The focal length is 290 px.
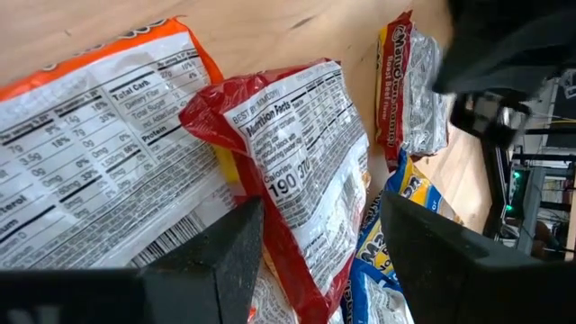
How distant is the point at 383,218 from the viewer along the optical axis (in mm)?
97

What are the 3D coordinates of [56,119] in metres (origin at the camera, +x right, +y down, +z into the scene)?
(-0.073, -0.014, 0.091)

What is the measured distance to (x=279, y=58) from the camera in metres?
0.19

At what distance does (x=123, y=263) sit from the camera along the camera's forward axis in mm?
102

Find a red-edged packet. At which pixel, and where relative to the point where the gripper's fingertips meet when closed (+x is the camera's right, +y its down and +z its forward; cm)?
(301, 171), offset (-0.5, -1.5, 1.9)

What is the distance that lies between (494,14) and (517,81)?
46 mm

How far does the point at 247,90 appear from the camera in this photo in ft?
0.38

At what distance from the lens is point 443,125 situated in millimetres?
279

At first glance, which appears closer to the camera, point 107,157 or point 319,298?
point 107,157

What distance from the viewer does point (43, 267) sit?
0.09 meters

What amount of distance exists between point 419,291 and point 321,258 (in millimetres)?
60

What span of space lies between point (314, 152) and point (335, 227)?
38 mm

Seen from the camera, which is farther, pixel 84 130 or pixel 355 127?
pixel 355 127

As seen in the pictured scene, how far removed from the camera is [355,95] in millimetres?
250

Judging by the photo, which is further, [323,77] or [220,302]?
[323,77]

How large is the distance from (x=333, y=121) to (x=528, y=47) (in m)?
0.13

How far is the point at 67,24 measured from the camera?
111mm

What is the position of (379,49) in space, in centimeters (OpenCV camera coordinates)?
(8.2, -10.2, 26.2)
